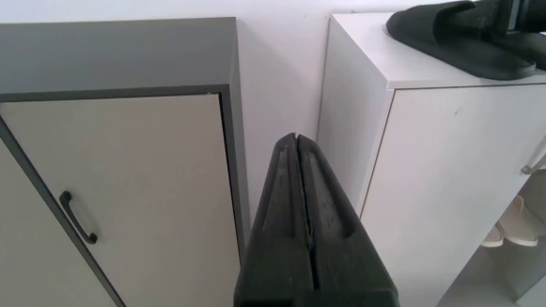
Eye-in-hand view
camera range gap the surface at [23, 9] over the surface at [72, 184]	11.1 cm.
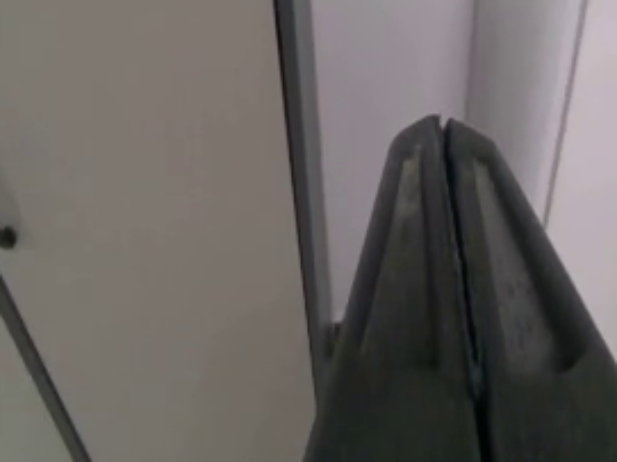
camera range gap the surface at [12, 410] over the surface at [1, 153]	20.6 cm.
